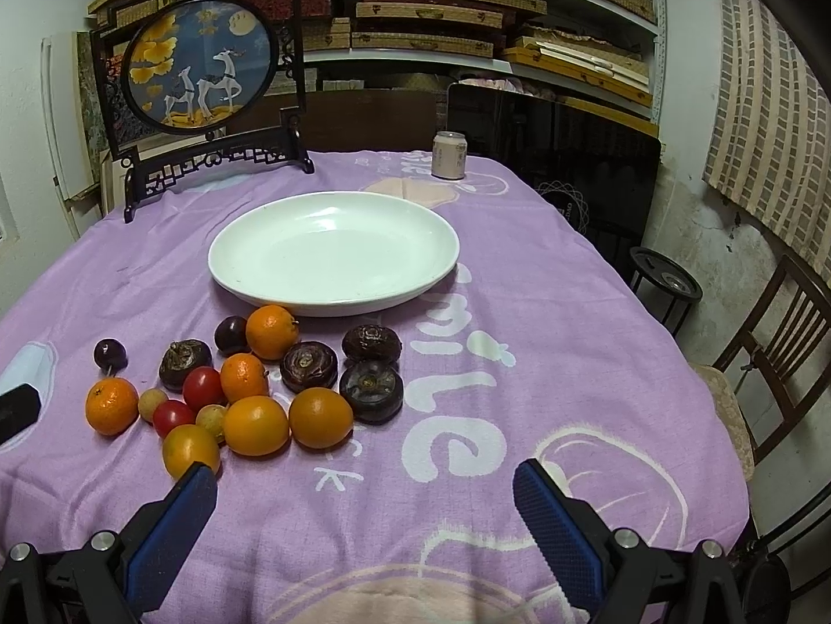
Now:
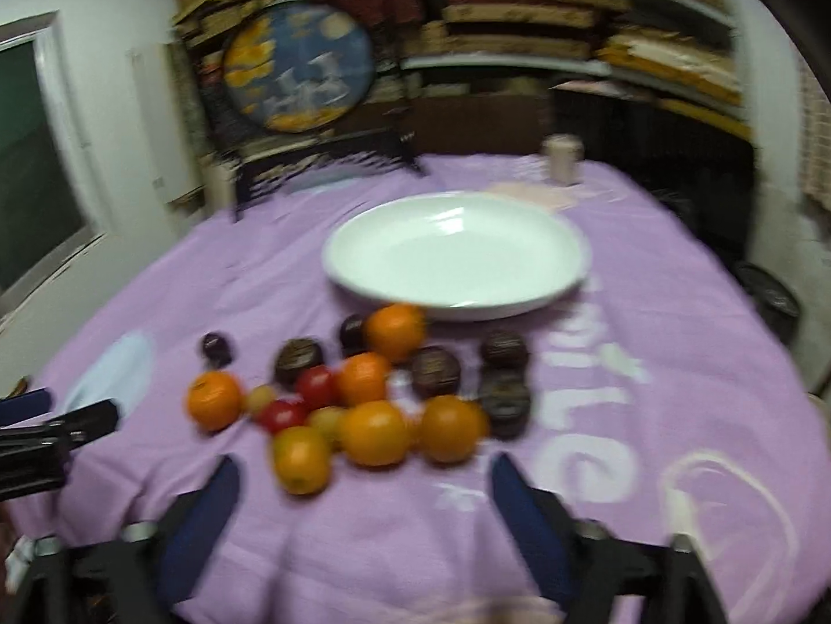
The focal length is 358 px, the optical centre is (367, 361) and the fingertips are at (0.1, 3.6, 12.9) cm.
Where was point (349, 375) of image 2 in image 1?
[227, 374]
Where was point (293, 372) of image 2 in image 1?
[181, 373]
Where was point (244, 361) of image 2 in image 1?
[134, 366]
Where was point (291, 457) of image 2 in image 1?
[181, 454]
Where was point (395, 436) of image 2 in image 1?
[273, 427]
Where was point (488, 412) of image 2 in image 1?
[358, 400]
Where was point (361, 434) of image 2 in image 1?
[240, 428]
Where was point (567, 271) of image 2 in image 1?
[437, 264]
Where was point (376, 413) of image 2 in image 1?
[254, 408]
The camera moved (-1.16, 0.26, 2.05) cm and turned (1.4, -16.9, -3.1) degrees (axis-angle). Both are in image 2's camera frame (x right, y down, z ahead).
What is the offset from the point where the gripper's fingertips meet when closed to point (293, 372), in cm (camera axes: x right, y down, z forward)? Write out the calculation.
Same point in image 1: (181, 373)
Lens distortion: too large to triangulate
Depth by eye ≈ 24.2 cm
Right of the camera = (x - centre x) · depth / focal length = (293 - 367) · 24.2 / 358 = -5.0 cm
Down from the camera = (y - centre y) · depth / focal length = (372 - 361) · 24.2 / 358 = 0.7 cm
Offset = (right, down, depth) - fingertips = (-5.0, 0.7, 24.2) - (0.1, 3.6, 12.9) = (-5.1, -2.9, 11.3) cm
Between the fingers? no
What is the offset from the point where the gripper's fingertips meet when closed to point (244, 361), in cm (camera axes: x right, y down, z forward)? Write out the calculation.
Same point in image 1: (134, 366)
Lens distortion: too large to triangulate
Depth by eye ≈ 28.6 cm
Right of the camera ≈ -10.2 cm
Down from the camera ≈ 0.0 cm
Offset = (right, down, depth) - fingertips = (-10.2, 0.0, 28.6) - (0.1, 3.6, 12.9) = (-10.3, -3.6, 15.7) cm
Between the fingers? no
